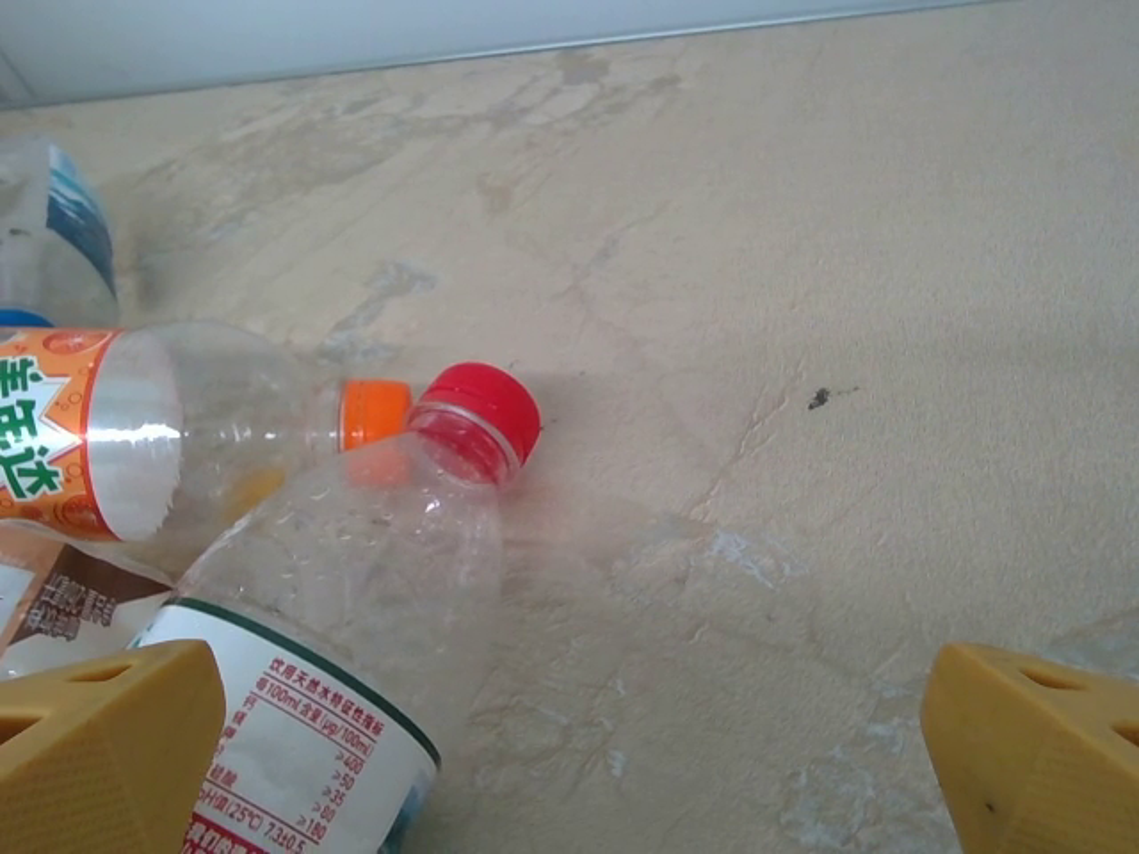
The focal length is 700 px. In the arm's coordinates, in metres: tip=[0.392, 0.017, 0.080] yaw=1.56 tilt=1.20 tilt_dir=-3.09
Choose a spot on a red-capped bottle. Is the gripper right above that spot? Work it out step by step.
Red-capped bottle: pixel (339, 605)
Going straight down, the gripper lands at: (622, 802)
Error right in the picture ≈ -0.044 m
Error up in the picture ≈ 0.021 m
Picture right, in the arm's axes = (cos(yaw), sin(yaw)) = (cos(1.56), sin(1.56)) = (0.011, 1.000)
Picture up, in the arm's axes = (-sin(yaw), cos(yaw)) = (-1.000, 0.011)
Move = error right × picture right + error up × picture up = -0.044 × (0.011, 1.000) + 0.021 × (-1.000, 0.011) = (-0.021, -0.044) m
Target = tip + move = (0.392, 0.017) + (-0.021, -0.044) = (0.371, -0.027) m
Length of the move = √((-0.021)² + (-0.044)²) = 0.049 m
Lined up (within 0.02 m)? 0.049 ≥ 0.02, so no
